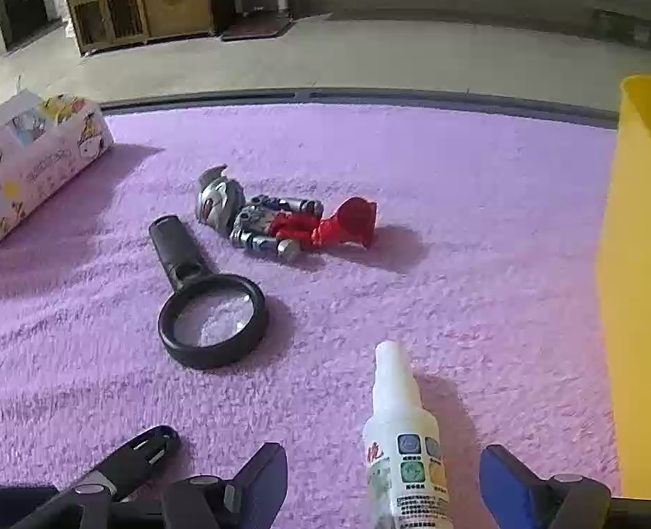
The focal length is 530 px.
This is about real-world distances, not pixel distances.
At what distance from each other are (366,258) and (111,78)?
81.74 inches

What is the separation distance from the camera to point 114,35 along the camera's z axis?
226.9 cm

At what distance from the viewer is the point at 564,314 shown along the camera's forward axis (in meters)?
0.26

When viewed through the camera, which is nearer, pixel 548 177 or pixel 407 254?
pixel 407 254

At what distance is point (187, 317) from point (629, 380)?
223 mm

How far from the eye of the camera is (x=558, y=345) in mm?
243

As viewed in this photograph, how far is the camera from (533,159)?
0.38 metres

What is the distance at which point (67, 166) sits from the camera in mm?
426

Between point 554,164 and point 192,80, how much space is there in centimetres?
165.1

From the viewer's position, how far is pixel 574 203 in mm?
333

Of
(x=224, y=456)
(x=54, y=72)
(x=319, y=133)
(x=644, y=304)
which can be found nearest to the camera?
(x=644, y=304)

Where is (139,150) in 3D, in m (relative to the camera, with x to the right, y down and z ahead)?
(-0.172, -0.107, 0.458)

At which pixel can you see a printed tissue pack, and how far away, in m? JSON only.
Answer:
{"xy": [23, 168], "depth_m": 0.384}

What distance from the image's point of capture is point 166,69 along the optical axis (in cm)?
192.1

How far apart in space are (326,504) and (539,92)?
4.997 ft

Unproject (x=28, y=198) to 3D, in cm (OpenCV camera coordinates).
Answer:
(-24.9, -6.1, 39.0)

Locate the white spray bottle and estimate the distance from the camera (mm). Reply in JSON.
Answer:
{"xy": [406, 470], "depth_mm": 174}

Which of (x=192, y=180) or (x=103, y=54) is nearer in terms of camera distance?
(x=192, y=180)

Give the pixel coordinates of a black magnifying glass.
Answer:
(211, 311)

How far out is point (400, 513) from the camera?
0.533 feet
